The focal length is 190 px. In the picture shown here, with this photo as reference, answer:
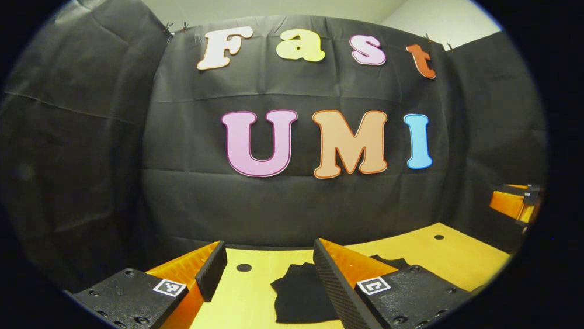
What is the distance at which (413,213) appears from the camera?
2.411 ft

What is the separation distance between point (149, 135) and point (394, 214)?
1.238 metres

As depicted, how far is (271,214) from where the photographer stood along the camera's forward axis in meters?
0.706

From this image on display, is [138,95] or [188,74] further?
[188,74]

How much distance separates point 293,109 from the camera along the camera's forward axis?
710 mm

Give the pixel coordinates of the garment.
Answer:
(304, 297)

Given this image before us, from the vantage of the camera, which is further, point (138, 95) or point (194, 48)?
point (194, 48)

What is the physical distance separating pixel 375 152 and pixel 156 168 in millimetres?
971

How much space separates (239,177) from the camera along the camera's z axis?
0.698 meters

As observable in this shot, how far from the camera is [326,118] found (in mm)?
699

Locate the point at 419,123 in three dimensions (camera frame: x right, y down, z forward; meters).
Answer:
(0.622, -0.206, 0.720)

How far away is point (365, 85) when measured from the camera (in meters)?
0.713

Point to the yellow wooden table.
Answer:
[456, 256]

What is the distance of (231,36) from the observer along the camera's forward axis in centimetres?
72.6

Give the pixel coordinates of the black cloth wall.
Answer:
[71, 134]

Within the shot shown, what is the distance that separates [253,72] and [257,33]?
0.297 m

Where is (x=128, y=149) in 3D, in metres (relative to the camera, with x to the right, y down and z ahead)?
(-0.683, -0.058, 0.550)

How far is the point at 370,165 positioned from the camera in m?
0.715

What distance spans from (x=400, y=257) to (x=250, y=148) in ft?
2.547
